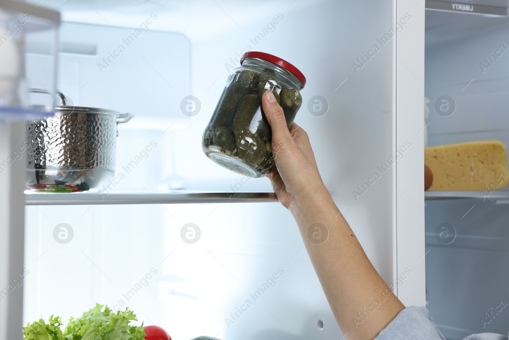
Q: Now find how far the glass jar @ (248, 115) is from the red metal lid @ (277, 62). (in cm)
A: Around 7.5cm
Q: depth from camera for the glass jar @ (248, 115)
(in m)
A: Around 0.716m
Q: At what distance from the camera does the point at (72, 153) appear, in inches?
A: Around 27.6in
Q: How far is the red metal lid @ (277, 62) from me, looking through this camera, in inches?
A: Around 28.3in
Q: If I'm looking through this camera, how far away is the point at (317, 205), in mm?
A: Around 750mm
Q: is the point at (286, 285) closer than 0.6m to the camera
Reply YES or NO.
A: NO
